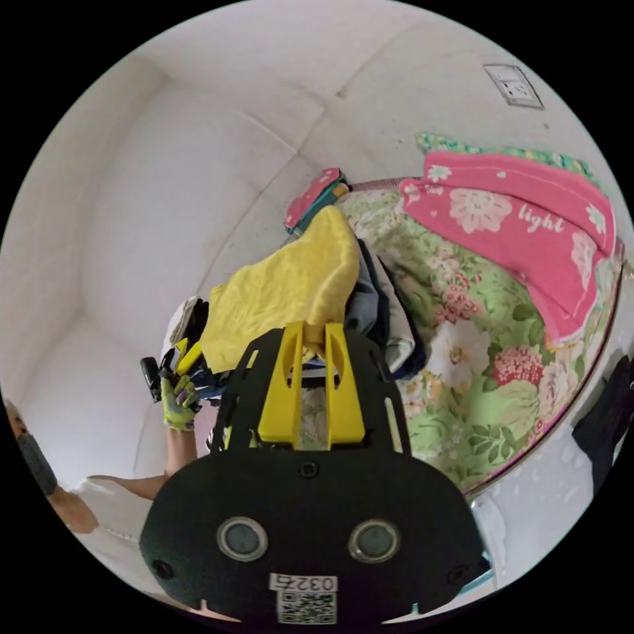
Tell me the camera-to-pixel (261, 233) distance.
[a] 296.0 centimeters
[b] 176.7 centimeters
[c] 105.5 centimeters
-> c
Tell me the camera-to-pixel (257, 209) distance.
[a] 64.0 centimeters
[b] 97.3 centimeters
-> b
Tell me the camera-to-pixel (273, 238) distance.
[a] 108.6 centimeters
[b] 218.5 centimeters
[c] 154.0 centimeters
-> a
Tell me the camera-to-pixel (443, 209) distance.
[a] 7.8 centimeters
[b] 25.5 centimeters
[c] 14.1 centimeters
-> b
